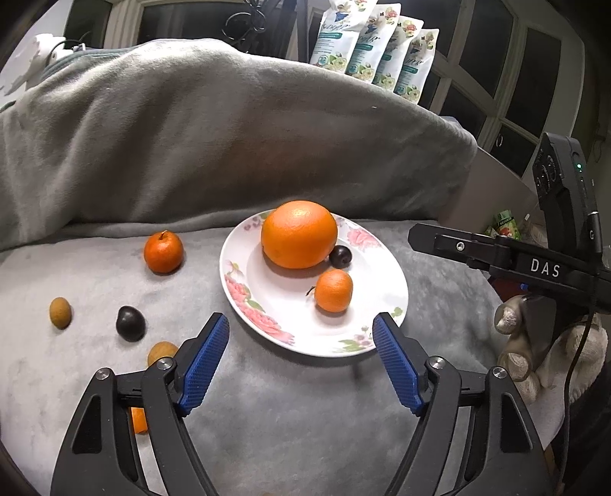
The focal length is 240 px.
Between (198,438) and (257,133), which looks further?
(257,133)

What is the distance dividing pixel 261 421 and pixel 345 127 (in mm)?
291

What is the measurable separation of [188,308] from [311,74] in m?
0.25

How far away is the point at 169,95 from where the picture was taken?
0.15m

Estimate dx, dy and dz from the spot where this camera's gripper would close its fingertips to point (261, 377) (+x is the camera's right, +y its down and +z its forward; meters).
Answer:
(-0.029, 0.057, 0.024)

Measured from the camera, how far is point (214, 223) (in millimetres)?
265

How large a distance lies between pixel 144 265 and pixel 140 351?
0.09 meters

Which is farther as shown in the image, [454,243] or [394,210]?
[394,210]

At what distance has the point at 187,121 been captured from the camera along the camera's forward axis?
0.18 meters

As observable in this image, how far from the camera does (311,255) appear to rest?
20.9cm

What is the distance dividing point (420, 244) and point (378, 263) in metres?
0.11

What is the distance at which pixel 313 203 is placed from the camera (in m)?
0.22

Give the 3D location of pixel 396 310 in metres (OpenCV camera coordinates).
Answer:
(0.086, 0.051, 0.195)

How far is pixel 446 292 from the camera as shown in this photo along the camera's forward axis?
0.876 ft

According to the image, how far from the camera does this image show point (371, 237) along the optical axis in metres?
0.26

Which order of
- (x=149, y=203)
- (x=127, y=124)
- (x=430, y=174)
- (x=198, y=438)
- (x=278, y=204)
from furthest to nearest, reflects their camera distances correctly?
1. (x=430, y=174)
2. (x=278, y=204)
3. (x=149, y=203)
4. (x=127, y=124)
5. (x=198, y=438)

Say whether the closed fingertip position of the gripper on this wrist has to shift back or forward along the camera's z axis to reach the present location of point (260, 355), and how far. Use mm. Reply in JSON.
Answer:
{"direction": "forward", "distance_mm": 37}

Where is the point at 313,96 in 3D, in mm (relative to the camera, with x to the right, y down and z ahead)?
(13, -161, 202)

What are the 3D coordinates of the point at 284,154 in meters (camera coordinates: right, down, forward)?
(-0.018, -0.107, 0.237)

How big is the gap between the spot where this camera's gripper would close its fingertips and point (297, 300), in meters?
0.08

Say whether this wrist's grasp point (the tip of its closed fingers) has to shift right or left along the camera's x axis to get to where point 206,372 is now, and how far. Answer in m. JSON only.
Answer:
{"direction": "left", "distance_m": 0.039}

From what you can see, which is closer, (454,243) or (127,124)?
(454,243)

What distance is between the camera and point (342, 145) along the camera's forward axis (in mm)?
253

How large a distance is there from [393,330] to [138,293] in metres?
0.20

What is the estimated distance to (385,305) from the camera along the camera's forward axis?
0.21 m

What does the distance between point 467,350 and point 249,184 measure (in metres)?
0.31

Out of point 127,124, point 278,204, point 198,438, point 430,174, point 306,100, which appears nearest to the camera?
point 198,438
